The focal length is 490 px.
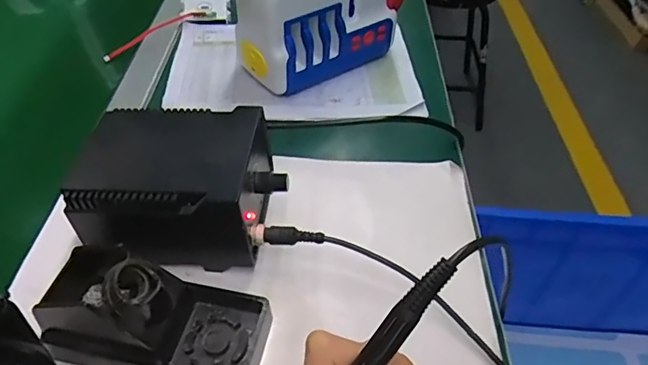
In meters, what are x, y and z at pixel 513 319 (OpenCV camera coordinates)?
(0.327, 0.237, 0.863)

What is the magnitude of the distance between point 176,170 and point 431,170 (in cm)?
25.0

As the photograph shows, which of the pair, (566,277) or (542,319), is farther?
(542,319)

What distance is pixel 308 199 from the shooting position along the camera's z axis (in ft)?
1.69

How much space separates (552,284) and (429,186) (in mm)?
421

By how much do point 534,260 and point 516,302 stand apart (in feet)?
0.42

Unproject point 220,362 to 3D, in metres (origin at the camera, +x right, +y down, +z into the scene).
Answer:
(-0.074, 0.128, 0.348)

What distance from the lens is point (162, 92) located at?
55.0 cm

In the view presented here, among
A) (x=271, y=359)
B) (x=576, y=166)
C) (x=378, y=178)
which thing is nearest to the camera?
(x=271, y=359)

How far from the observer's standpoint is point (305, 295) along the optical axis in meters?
0.40

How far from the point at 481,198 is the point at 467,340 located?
148.9 centimetres

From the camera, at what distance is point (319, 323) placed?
0.38m

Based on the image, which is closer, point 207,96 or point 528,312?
point 207,96

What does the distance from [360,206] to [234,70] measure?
0.23 m

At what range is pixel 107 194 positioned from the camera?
361 mm

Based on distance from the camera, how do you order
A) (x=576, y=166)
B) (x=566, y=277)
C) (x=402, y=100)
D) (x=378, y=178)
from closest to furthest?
(x=378, y=178), (x=402, y=100), (x=566, y=277), (x=576, y=166)

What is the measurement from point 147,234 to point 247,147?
105 mm

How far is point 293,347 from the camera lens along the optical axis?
369 millimetres

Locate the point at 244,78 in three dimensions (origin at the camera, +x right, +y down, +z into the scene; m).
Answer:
(-0.095, -0.124, 0.591)

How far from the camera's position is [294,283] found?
0.41 m

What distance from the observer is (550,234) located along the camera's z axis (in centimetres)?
68.9

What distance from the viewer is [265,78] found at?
56.7 cm

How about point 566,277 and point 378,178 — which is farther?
point 566,277
